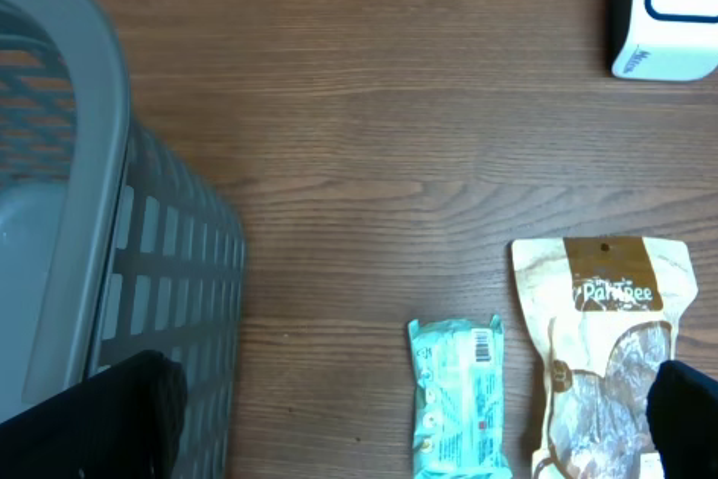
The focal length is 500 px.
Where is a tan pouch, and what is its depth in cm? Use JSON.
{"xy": [609, 288], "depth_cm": 39.0}
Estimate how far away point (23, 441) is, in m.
0.061
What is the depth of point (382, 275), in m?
0.427
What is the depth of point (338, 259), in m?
0.430
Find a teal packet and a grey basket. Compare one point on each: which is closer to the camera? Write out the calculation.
Teal packet: pixel (457, 347), depth ≈ 39.5 cm
Grey basket: pixel (84, 242), depth ≈ 13.1 cm
Compare the depths: 13.1 < 39.5
Answer: grey basket
